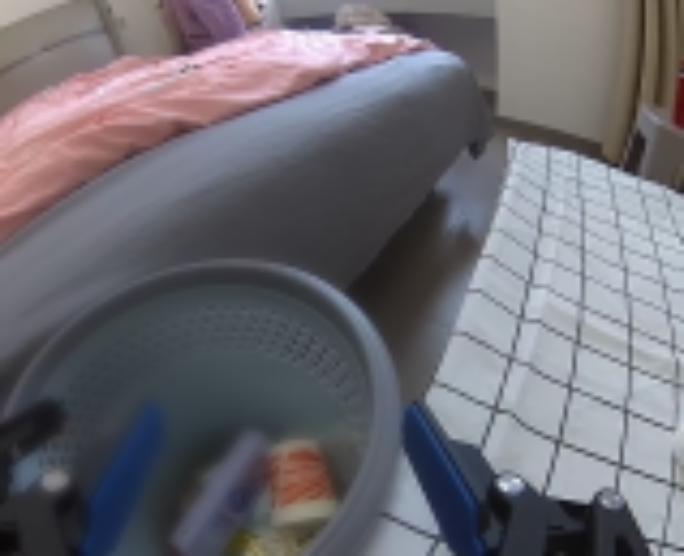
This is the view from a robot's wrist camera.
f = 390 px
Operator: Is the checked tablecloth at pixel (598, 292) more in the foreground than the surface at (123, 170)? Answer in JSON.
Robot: {"value": true}
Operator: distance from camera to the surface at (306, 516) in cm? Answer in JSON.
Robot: {"value_cm": 28.9}
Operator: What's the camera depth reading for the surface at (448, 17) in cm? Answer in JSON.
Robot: {"value_cm": 181.8}
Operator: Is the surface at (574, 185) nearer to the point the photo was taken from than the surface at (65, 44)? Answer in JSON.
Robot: {"value": true}
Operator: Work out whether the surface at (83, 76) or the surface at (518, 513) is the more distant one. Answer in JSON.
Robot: {"value": "surface at (83, 76)"}
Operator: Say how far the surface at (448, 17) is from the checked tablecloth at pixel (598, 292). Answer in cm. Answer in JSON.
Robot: {"value_cm": 222.3}
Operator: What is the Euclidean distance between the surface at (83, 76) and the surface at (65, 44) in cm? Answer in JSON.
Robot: {"value_cm": 32.7}
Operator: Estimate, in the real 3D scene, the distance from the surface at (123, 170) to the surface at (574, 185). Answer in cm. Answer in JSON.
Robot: {"value_cm": 54.3}
